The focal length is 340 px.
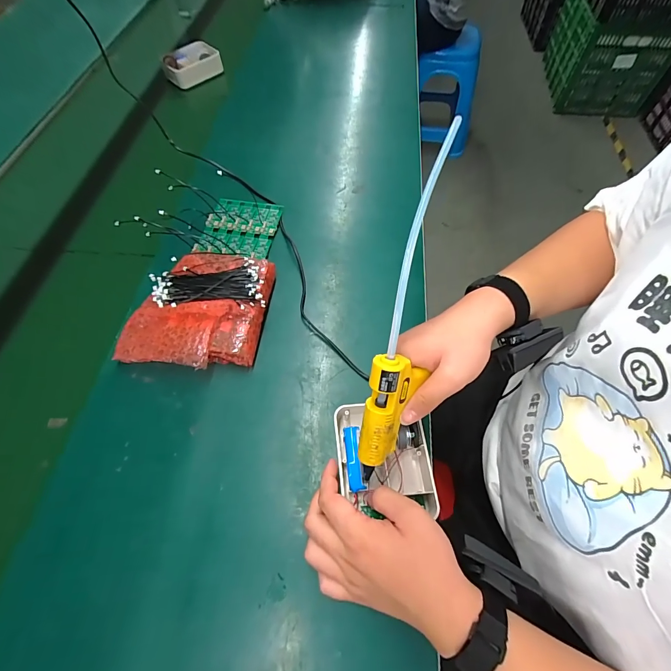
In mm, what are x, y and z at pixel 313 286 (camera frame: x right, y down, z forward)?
(-34, -76, 528)

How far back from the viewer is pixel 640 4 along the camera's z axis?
1524mm

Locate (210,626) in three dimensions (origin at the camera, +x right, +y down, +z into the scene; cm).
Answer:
(-12.3, 28.9, 33.6)

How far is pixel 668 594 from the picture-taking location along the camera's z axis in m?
0.22

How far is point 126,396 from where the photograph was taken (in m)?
0.44

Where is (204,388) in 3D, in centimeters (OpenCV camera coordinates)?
(-17.3, 7.0, 44.9)

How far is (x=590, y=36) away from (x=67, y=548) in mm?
2689

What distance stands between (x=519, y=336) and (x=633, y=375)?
0.10 m

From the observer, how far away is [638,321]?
0.26 metres

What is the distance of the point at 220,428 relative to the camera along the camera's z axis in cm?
42.5

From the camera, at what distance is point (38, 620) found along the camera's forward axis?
1.125ft

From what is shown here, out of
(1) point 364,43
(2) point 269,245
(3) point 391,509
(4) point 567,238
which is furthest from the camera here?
(1) point 364,43

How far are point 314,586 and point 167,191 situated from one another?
56.6 cm

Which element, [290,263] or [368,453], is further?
[290,263]

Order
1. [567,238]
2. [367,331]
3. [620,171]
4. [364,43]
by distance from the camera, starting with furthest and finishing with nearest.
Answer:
[620,171]
[364,43]
[367,331]
[567,238]

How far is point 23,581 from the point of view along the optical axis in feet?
1.17

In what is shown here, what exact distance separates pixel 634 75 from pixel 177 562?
8.736 feet

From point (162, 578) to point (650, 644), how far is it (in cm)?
42.2

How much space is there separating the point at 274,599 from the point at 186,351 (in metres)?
0.29

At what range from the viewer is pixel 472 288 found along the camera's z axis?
0.38 m

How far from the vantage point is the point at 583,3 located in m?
1.76

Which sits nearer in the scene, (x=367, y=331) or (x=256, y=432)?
(x=256, y=432)

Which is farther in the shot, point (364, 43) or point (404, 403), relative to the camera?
point (364, 43)
